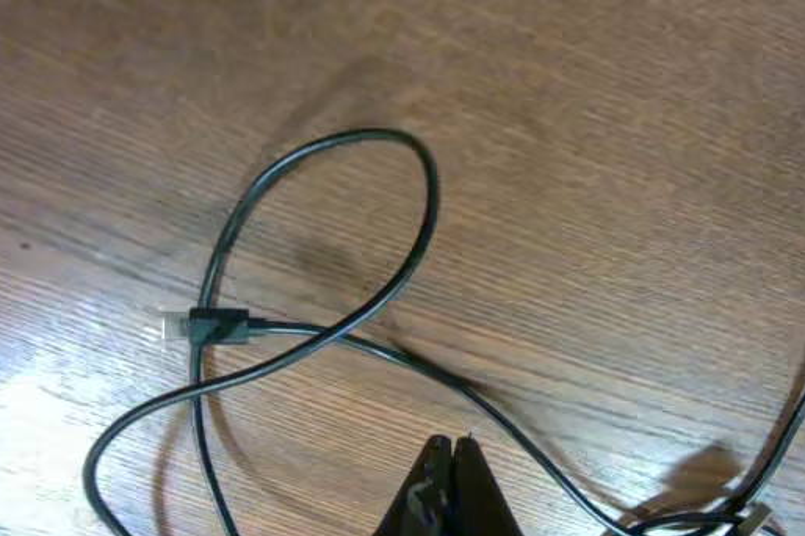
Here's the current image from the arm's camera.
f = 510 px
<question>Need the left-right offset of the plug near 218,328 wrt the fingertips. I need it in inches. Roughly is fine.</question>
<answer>Left 3 in.</answer>
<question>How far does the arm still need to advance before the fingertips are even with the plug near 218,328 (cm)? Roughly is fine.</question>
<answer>8 cm.</answer>
